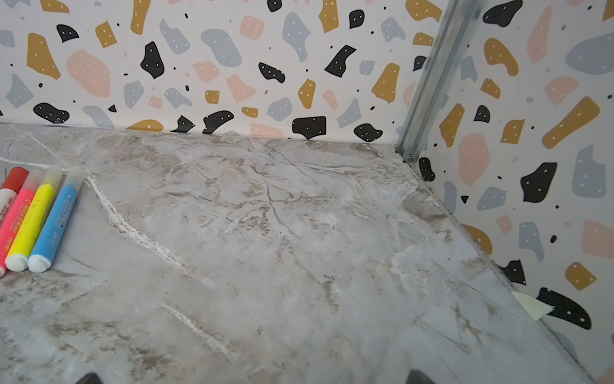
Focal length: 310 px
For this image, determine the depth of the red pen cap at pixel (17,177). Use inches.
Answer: 10.4 in, roughly.
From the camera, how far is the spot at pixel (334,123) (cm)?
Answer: It's roughly 52.2 cm from the lens.
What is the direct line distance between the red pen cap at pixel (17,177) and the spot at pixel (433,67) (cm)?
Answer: roughly 54.1 cm
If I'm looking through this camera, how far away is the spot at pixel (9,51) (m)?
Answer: About 0.363 m.
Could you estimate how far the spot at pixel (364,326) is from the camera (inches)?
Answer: Close to 9.3 in.
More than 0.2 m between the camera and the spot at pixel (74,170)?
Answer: Yes.
